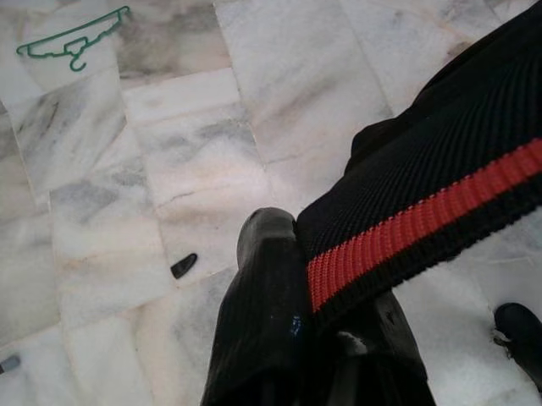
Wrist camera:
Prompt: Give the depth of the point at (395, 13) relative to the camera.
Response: Around 0.85m.

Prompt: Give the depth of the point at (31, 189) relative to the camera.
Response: Around 0.87m.

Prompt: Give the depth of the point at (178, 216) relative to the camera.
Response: Around 0.78m.

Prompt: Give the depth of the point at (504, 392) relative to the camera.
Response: Around 0.59m.

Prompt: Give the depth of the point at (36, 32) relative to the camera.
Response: Around 1.04m.

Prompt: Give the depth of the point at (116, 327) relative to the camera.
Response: Around 0.73m.

